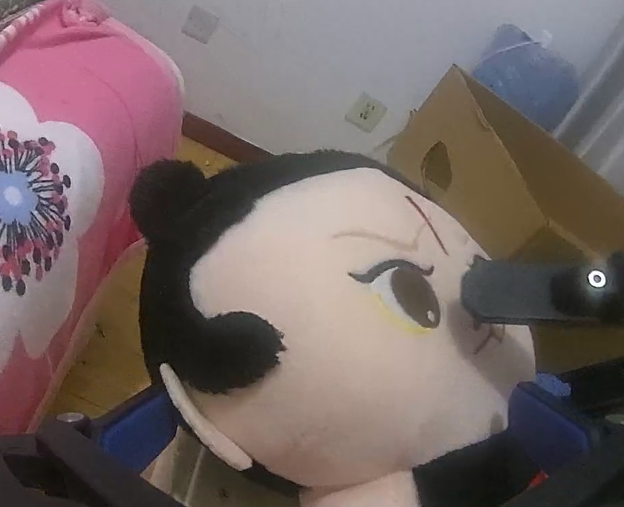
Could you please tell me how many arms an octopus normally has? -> An octopus normally has eight arms.
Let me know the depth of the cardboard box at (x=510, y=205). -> 25.4 cm.
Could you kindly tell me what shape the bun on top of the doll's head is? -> The bun is round, like a ball.
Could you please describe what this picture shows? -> A gripper is positioned around the head of a plush doll with black hair, with a floral pink fabric on the left and an open cardboard box behind it on the right.
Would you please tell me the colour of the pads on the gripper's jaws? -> The pads on the gripper's jaws are blue.
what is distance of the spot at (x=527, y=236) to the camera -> 22.9 cm.
